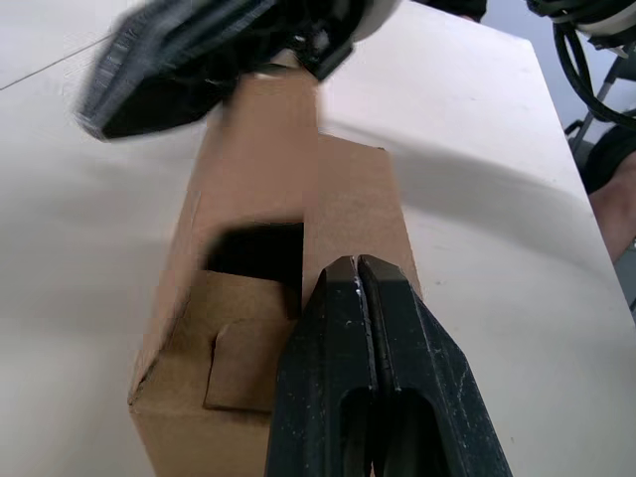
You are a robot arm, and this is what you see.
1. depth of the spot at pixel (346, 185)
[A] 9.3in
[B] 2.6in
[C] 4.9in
C
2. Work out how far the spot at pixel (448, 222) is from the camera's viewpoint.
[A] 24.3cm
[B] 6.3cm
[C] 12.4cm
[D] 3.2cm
A
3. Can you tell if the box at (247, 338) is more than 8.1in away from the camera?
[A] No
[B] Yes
A
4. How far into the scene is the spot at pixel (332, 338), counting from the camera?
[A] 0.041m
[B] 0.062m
B
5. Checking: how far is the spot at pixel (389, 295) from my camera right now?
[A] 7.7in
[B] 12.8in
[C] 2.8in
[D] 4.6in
C
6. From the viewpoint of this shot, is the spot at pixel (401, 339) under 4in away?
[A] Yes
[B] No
A
